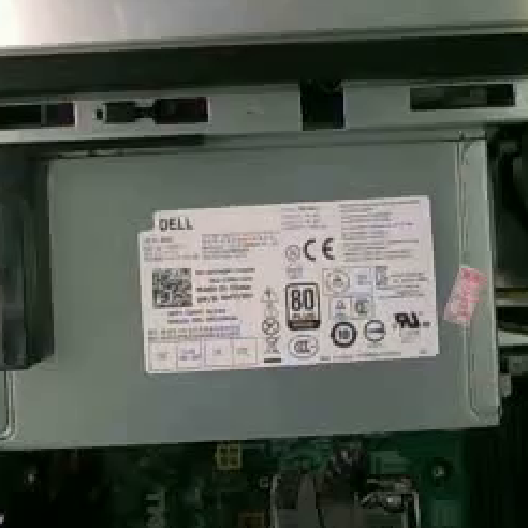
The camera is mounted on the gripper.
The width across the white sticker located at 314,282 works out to 4.2 centimeters.
